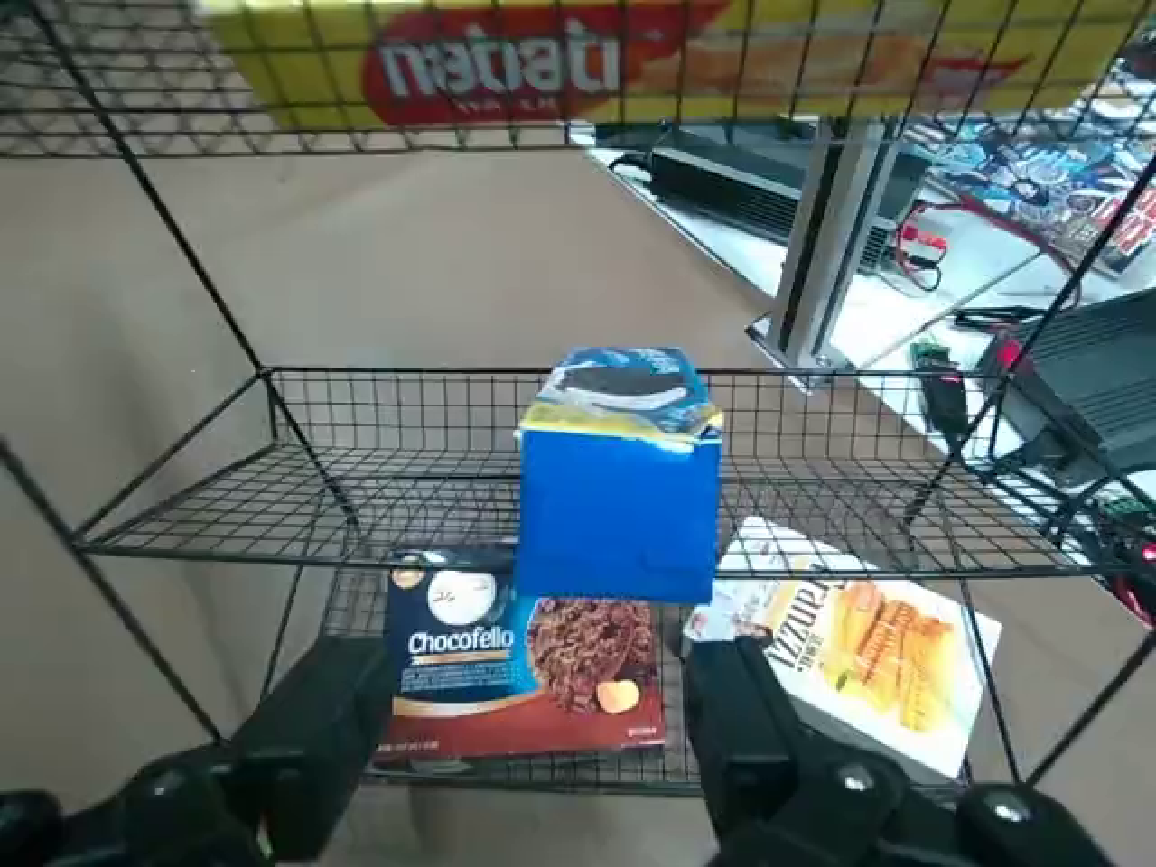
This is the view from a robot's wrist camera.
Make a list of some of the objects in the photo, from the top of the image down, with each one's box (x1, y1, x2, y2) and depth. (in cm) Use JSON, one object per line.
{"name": "yellow wafer package", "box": [200, 0, 1147, 132], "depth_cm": 15.1}
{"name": "black electronic device", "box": [596, 121, 930, 273], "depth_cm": 65.5}
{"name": "black electronic device", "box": [977, 289, 1156, 486], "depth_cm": 49.3}
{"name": "black power supply", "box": [910, 341, 968, 446], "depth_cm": 54.9}
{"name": "blue box", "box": [515, 347, 722, 603], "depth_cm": 19.9}
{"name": "black wire shelf rack", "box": [76, 368, 1105, 578], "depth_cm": 53.5}
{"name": "white food box", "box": [683, 517, 984, 782], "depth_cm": 38.7}
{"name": "Chocofello cereal box", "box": [378, 547, 665, 760], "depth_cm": 38.4}

